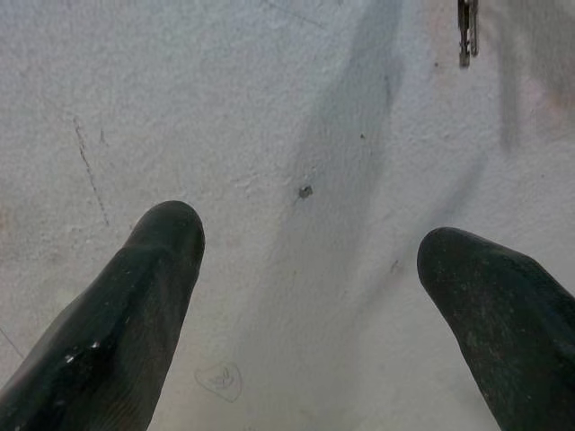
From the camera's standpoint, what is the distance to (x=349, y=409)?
11.41 inches

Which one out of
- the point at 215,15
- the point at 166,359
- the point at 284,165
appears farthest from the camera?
the point at 284,165

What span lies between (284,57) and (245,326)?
0.16 meters

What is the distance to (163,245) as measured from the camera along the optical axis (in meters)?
0.08

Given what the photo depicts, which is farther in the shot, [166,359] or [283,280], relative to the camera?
[283,280]

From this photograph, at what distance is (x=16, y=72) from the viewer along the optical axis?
0.15 metres

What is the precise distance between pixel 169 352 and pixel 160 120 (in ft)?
0.39

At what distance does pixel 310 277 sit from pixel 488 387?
150 millimetres

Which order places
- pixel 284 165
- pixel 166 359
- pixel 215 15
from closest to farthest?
pixel 166 359
pixel 215 15
pixel 284 165

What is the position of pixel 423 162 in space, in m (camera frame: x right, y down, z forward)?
(0.074, -0.029, 0.200)

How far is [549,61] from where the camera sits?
185 mm

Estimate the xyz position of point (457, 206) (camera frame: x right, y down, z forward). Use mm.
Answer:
(100, -6, 216)

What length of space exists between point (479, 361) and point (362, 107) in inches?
5.23

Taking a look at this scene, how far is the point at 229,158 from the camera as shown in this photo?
181 millimetres

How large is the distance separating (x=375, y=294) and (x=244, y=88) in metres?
0.15

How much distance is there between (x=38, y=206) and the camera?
177mm

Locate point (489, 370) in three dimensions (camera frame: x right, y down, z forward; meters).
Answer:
(0.041, 0.032, 0.075)

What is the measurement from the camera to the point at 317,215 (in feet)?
0.67

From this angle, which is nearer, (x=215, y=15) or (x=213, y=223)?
(x=215, y=15)

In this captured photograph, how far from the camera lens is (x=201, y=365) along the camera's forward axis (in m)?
0.24

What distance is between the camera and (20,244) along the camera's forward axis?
184 mm

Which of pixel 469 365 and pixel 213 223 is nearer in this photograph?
pixel 469 365

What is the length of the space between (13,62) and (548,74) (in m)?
0.25
